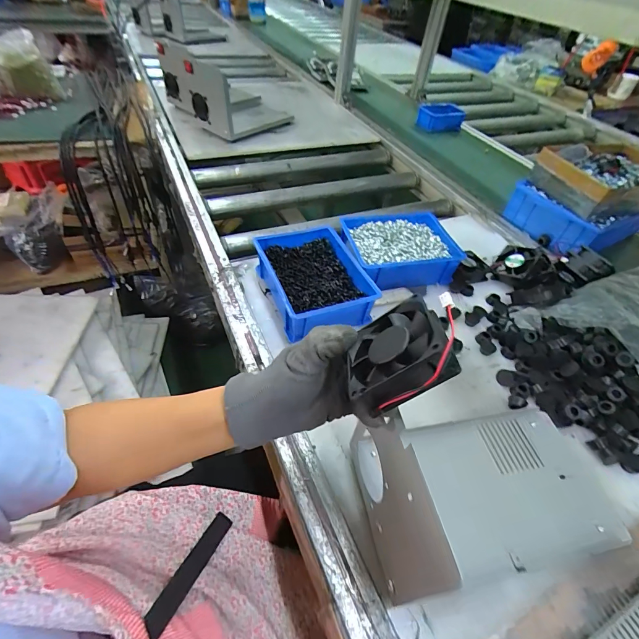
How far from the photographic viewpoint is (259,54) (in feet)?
4.81

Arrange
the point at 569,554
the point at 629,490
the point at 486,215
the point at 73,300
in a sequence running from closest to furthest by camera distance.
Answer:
the point at 569,554 → the point at 629,490 → the point at 486,215 → the point at 73,300

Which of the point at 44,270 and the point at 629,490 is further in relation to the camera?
the point at 44,270

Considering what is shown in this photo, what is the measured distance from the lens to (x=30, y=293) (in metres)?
1.04

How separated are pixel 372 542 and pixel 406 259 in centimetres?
42.5

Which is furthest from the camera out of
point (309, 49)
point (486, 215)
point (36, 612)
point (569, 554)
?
point (309, 49)

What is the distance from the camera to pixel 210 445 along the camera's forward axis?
31.1cm

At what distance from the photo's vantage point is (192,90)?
0.92 m

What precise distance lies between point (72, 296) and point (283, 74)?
1246mm

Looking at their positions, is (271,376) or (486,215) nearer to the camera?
(271,376)

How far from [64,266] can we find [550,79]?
2411 millimetres

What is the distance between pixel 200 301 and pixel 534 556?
4.152 ft

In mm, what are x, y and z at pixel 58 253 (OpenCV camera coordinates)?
(-846, -215, 1134)

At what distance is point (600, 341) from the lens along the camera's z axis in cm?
49.7

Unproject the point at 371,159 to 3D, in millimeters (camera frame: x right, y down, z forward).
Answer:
(157, -485, 1063)

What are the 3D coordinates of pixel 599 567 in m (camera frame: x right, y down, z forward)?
(0.285, 0.253, 0.357)

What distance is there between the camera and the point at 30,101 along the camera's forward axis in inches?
36.61

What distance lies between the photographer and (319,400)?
29.3 centimetres

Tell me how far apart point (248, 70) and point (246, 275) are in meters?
1.29

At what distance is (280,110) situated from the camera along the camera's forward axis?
1.14 meters

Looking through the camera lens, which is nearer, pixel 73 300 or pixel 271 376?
pixel 271 376

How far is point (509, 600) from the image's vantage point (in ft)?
1.10

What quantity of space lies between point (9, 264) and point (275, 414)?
133.8cm
